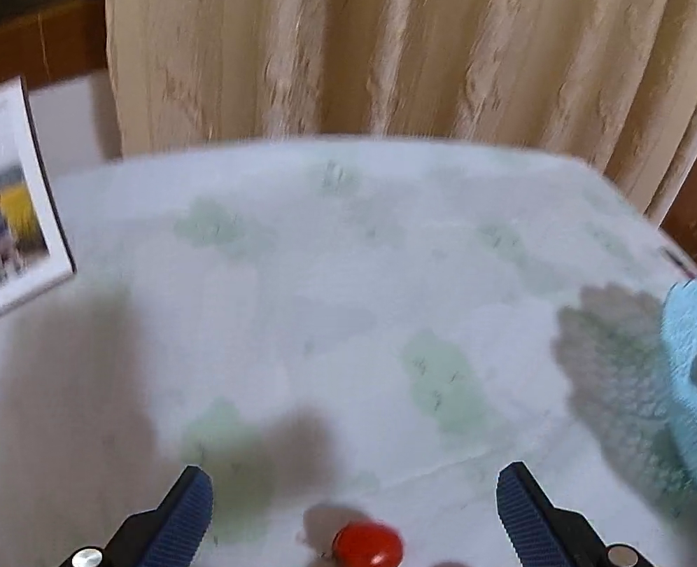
[INFO] distance camera to the point at column 200, row 271: 26.9 cm
[INFO] the point at column 469, row 243 camera distance: 32.7 cm
[INFO] depth of the point at column 460, row 306: 27.3 cm
[INFO] depth difference (the point at column 639, row 286 farther than the point at column 468, row 353): 8.6 cm
[INFO] depth reading for the point at column 24, row 358: 20.2 cm
[INFO] distance from camera to the point at column 335, row 383: 21.9 cm
